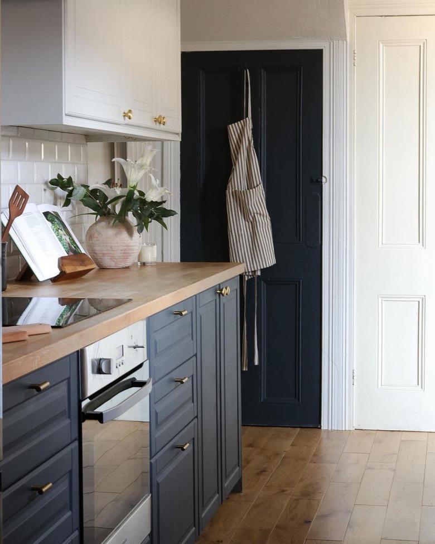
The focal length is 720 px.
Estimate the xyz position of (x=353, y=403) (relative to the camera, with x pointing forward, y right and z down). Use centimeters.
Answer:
(401, 76, 74)

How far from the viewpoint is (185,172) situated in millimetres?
4051

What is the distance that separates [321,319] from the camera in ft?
13.0

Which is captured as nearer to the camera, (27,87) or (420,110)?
(27,87)

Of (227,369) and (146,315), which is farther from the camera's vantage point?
(227,369)

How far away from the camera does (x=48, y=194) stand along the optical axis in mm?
2766

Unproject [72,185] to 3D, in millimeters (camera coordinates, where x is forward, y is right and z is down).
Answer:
(2754, -558, -332)

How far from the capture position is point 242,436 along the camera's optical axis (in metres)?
3.87

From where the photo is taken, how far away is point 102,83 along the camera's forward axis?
2426mm

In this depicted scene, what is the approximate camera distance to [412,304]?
3.97 meters

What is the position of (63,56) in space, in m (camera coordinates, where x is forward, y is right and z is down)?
(2.19, -0.47, -0.66)

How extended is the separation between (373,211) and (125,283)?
6.43 ft

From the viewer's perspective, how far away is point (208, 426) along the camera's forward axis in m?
2.61

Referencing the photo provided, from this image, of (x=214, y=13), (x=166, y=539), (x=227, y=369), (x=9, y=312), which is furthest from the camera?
(x=214, y=13)

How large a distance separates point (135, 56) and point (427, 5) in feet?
6.24

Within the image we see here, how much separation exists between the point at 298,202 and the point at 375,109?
0.65m

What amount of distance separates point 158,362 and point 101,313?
0.38 m

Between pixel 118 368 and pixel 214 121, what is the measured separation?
2.49 meters

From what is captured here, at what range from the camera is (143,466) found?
194cm

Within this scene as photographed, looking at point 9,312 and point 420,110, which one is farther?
point 420,110

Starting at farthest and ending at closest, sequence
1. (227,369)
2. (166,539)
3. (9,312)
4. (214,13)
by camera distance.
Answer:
(214,13) → (227,369) → (166,539) → (9,312)

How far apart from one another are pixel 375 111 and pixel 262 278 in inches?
43.3

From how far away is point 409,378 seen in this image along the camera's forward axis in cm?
399
